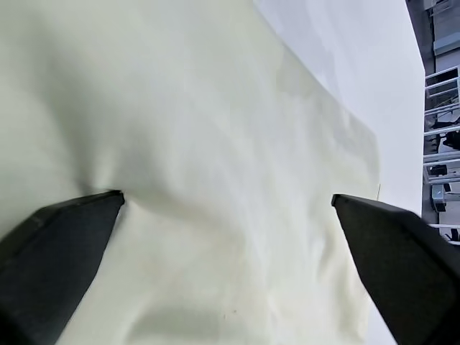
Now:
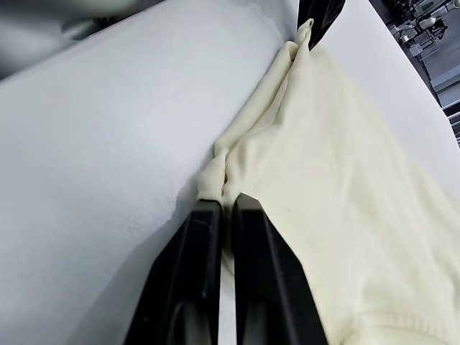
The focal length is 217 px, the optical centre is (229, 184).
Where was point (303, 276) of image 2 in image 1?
on the gripper
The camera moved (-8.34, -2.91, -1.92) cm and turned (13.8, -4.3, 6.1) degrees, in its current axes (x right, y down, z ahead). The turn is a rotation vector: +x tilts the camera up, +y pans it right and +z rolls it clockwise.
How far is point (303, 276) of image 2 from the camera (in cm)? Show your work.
In image 1: it moves with the camera, so can't triangulate
Depth: about 6.9 cm
